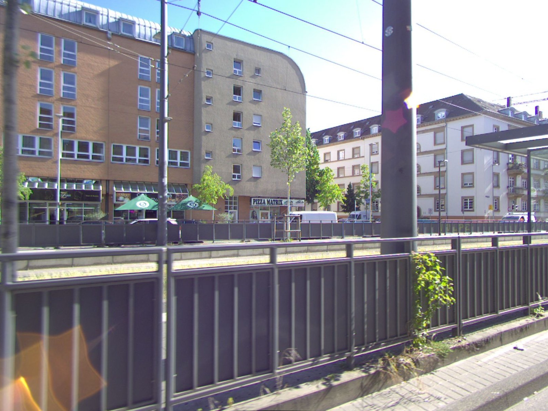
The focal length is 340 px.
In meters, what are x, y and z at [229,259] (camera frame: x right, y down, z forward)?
(-1.39, 1.61, 10.45)

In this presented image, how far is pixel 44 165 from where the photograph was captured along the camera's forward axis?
2790 centimetres

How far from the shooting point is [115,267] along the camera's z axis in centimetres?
899

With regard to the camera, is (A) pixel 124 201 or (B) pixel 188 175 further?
(B) pixel 188 175

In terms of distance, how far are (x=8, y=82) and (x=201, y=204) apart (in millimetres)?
27005

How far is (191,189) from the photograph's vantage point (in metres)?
34.8

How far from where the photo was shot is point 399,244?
3378 mm

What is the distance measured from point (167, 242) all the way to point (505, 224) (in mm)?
25336

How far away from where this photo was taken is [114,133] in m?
30.6

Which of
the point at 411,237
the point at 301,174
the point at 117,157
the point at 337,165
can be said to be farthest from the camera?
the point at 337,165

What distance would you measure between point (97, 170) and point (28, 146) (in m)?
5.25

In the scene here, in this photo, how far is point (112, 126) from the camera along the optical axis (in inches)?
1206

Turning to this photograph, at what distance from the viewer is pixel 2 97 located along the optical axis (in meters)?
2.14

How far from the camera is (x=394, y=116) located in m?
3.40

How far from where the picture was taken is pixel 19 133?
27.2m

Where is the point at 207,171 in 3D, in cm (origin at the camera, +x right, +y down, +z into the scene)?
(-565, -277, 2844)

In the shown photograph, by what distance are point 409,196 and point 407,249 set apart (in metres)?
0.71

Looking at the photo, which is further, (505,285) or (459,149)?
(459,149)

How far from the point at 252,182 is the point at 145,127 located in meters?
12.2

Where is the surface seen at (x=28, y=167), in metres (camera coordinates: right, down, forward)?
(-19.95, -2.94, 27.35)

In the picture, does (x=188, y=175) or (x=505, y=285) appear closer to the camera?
(x=505, y=285)

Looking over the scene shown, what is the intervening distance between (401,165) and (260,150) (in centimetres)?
3460

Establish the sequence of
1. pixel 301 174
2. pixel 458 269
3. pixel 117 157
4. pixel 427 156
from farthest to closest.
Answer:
1. pixel 427 156
2. pixel 301 174
3. pixel 117 157
4. pixel 458 269
